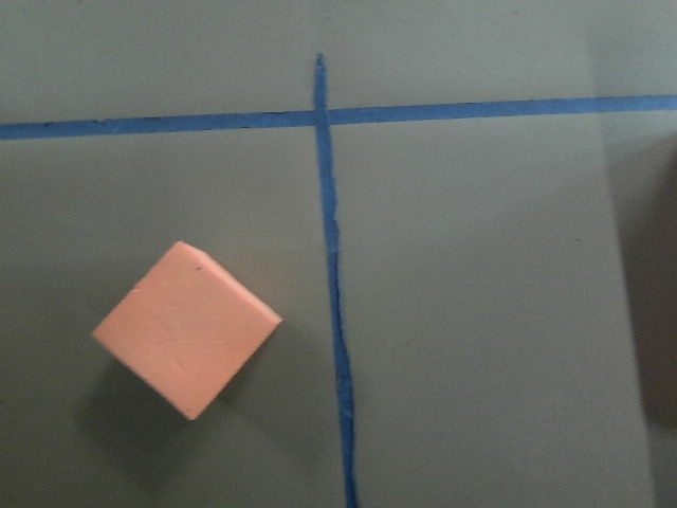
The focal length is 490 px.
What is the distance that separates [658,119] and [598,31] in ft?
0.233

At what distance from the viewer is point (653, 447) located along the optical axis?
0.303 metres

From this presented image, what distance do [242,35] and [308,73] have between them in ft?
0.156

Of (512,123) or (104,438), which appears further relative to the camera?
(512,123)

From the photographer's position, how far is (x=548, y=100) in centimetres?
31.9

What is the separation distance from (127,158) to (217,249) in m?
0.077

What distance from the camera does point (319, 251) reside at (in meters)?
0.298

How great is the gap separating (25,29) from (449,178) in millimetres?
276

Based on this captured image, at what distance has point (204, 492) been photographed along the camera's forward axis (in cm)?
28.0

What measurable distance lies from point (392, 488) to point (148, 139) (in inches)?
9.99

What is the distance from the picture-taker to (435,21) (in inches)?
12.56

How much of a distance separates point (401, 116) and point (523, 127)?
0.260 ft

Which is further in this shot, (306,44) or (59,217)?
(306,44)

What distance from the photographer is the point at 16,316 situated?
281 mm

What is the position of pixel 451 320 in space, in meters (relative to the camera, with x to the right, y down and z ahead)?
(0.068, 0.039, 0.300)

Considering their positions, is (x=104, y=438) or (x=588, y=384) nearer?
(x=104, y=438)

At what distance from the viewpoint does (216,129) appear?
301mm

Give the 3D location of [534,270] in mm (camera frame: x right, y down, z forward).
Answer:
(122, 8, 308)

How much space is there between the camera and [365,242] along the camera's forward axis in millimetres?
301

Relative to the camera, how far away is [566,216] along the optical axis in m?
0.313

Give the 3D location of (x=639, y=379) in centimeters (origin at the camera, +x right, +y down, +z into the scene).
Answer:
(18.8, 7.6, 30.6)
